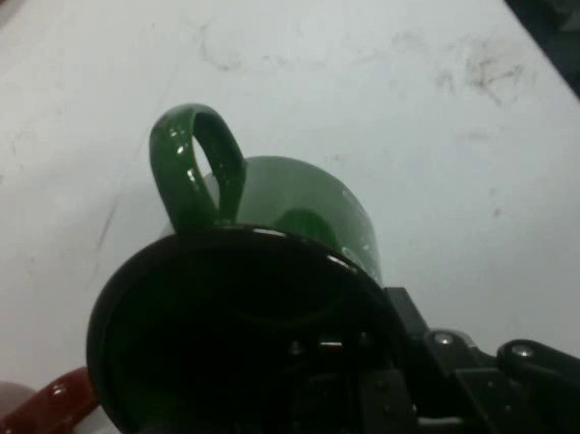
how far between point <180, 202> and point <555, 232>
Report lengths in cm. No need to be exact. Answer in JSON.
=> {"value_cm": 23}
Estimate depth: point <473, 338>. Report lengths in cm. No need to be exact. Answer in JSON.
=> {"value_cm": 30}
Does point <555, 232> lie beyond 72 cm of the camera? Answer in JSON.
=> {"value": false}
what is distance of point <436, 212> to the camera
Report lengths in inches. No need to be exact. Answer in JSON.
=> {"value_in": 12}
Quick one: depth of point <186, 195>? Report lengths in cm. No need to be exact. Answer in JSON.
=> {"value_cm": 14}
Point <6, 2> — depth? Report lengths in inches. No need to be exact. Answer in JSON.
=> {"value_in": 13}
